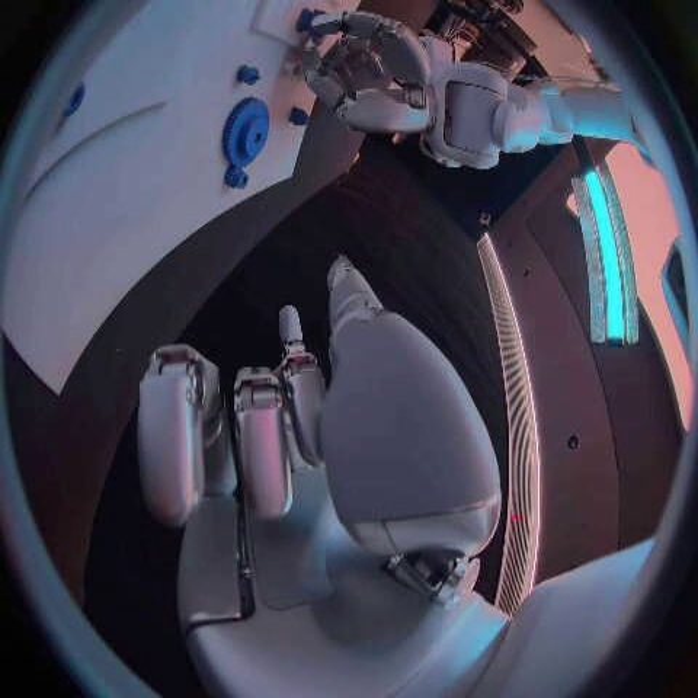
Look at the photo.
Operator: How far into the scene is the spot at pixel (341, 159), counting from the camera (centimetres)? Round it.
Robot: Approx. 48 centimetres.
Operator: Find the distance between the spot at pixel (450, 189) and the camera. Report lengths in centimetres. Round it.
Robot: Approx. 188 centimetres.
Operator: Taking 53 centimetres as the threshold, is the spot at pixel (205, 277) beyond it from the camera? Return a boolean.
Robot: False
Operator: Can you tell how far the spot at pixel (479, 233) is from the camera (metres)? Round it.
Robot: Approx. 2.08 metres.
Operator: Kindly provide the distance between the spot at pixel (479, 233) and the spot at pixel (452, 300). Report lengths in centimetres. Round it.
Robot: Approx. 162 centimetres.
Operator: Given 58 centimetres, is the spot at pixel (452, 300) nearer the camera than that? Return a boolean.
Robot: False
